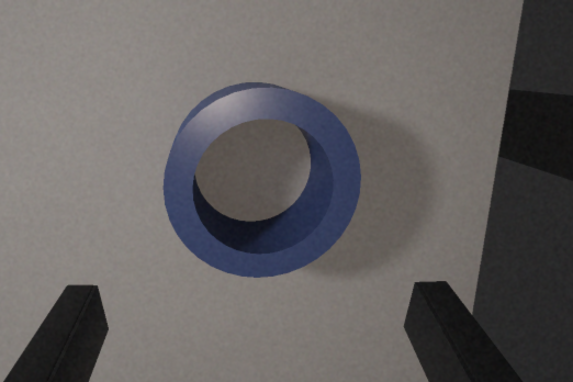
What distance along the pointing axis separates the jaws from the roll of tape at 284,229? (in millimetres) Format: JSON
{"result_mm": 126}

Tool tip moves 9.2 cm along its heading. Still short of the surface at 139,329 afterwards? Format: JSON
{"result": true}

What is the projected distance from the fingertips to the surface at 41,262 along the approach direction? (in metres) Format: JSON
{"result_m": 0.130}

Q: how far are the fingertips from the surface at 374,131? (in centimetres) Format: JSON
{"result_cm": 18.5}

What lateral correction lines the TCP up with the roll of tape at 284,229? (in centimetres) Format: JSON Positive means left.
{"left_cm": -2.3}

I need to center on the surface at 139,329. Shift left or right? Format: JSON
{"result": "left"}

